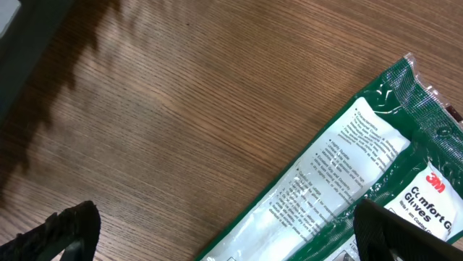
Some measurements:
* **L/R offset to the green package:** Right: 11.7 cm
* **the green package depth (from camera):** 17.8 cm
